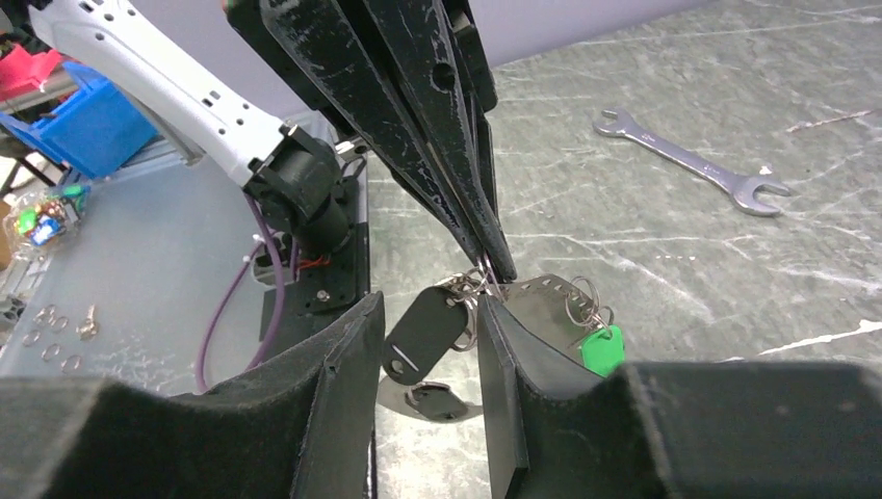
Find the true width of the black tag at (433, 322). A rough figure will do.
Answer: 22 millimetres
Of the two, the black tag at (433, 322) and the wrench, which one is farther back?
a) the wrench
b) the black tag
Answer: a) the wrench
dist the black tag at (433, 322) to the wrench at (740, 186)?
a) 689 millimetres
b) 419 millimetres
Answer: b) 419 millimetres
